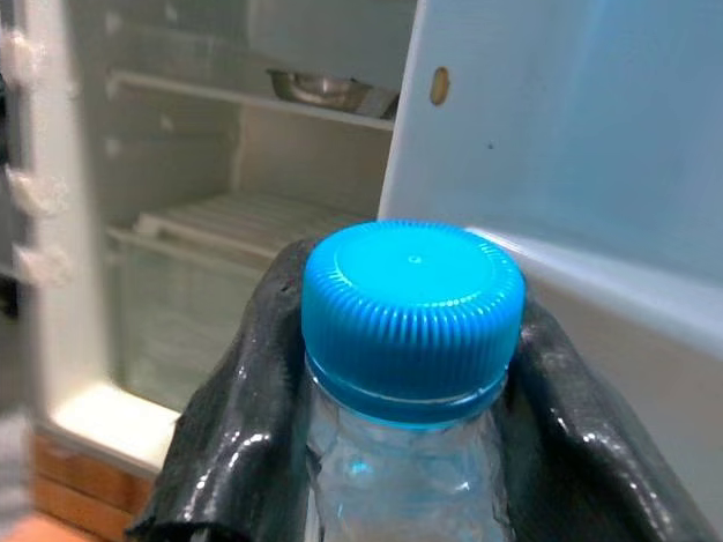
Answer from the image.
Q1. Where along the depth axis is point (72,79), counting from the camera (centimetres)? Roughly is fine.
A1. Around 44 centimeters

Q2. Report the depth value at point (283,376). (in centimetres) Roughly is fine.
A2. Around 6 centimeters

Q3. Give an estimate of the distance between point (591,80) and point (81,52). (in centimetres) Roughly is fine.
A3. Around 47 centimeters

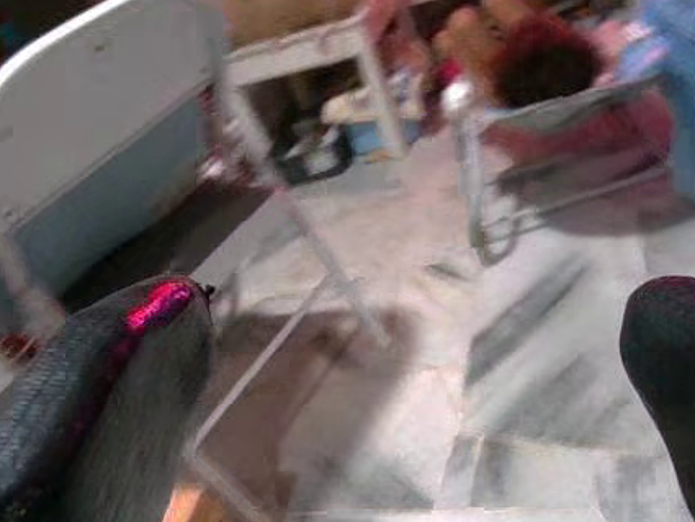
Q4. Where along the depth axis is point (630,69), counting from the camera (centimetres)? Roughly is fine.
A4. Around 122 centimeters

Q5. Report the depth value at point (551,424). (in centimetres) Roughly is fine.
A5. Around 100 centimeters

Q6. Give an estimate of the distance between point (529,459) and the white folding chair seen at (103,144). (in centimetres) Roughly is fine.
A6. Around 73 centimeters

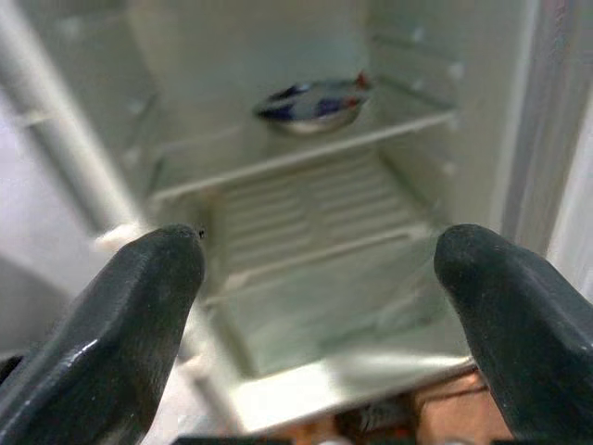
Q7. Where along the depth axis is the bowl seen at (311,103), counting from the camera (centimetres)? Roughly is fine.
A7. Around 49 centimeters

Q8. Report the depth value at point (186,301). (in centimetres) Roughly is fine.
A8. Around 9 centimeters

Q9. Give an estimate of the distance between point (186,301) and point (526,187). (in centimetres) Roughly is fine.
A9. Around 40 centimeters

